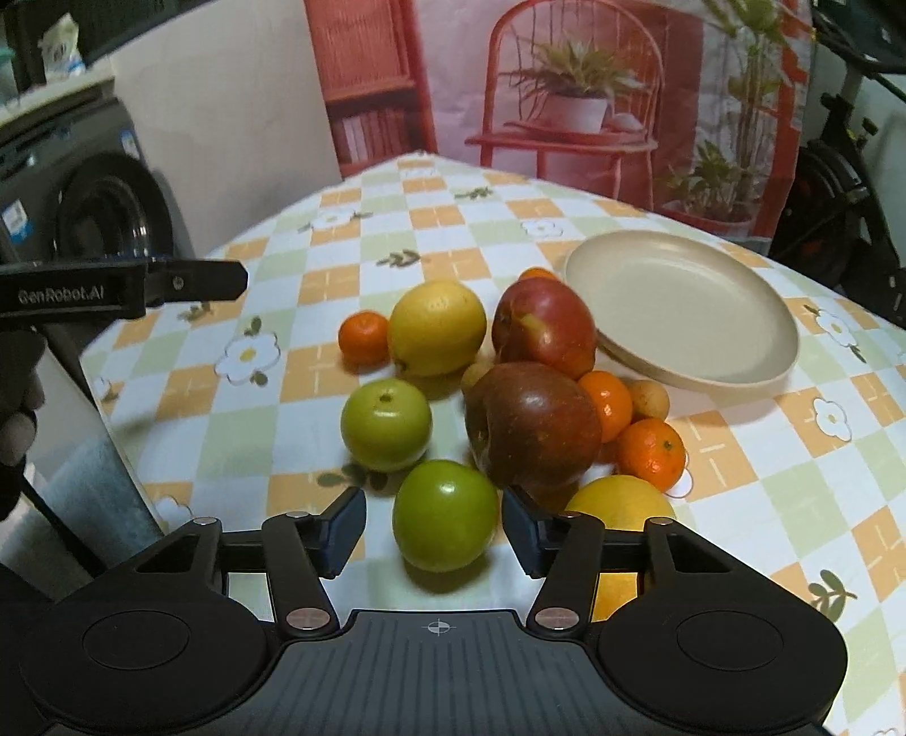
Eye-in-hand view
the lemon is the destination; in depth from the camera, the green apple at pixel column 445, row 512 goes farther
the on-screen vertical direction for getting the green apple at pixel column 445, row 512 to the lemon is up
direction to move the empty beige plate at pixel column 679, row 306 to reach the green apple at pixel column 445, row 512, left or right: left
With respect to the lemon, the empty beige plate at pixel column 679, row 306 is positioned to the right in the frame.
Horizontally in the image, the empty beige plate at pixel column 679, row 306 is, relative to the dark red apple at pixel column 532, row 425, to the right.
